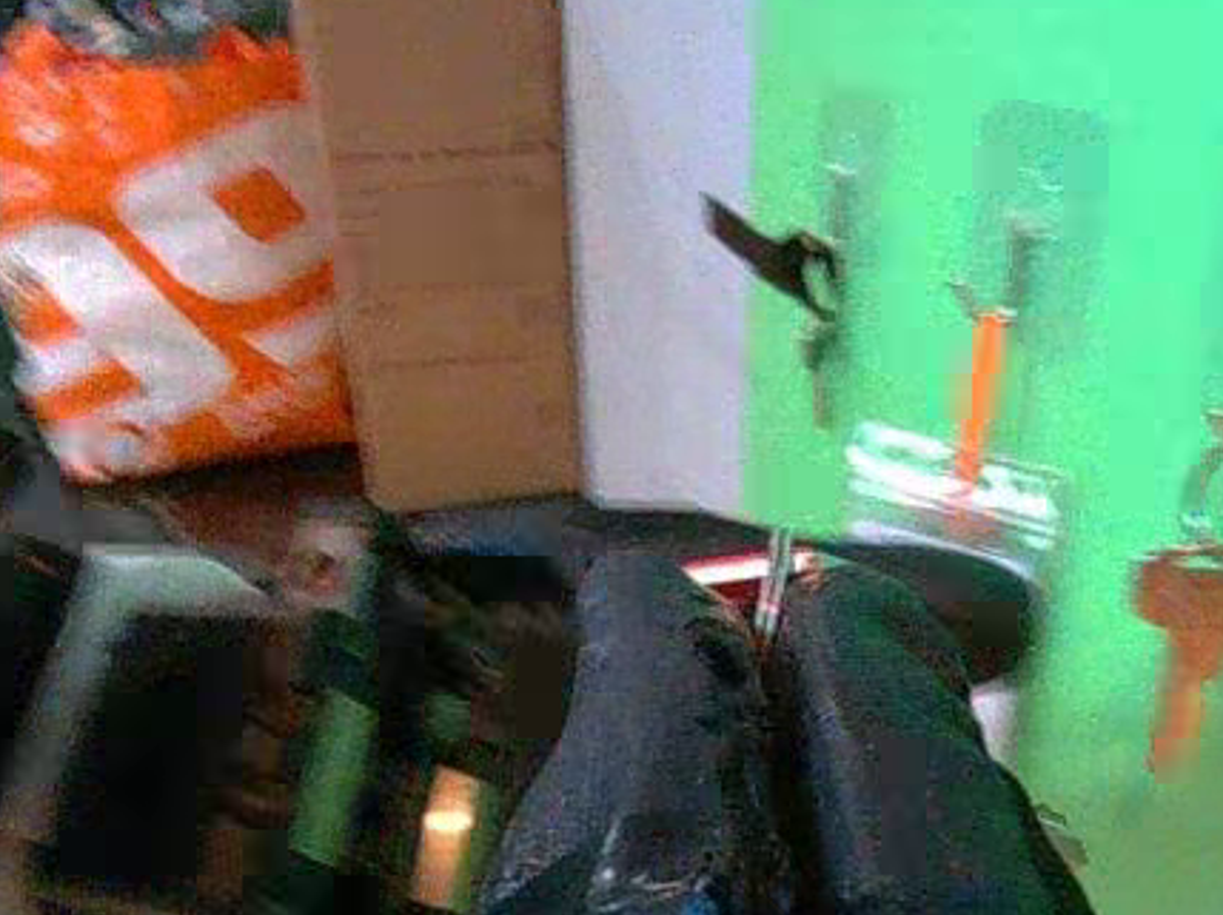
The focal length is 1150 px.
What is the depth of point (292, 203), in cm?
86.1
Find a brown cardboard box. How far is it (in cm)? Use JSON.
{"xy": [446, 383], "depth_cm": 84.4}
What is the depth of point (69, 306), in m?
0.859
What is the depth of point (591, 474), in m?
0.856
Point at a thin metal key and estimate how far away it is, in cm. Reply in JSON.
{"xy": [1207, 594], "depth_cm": 21.2}
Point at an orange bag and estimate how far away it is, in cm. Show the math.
Location: (149, 226)
Edge pixels: (110, 61), (178, 466)
Size in the image = sqrt((178 - 110)**2 + (466 - 61)**2) = 411 px
Real size ~ 30.3 cm
Distance from the camera = focal length * real size / size in the image = 1150 * 30.3 / 411 = 84.8 cm
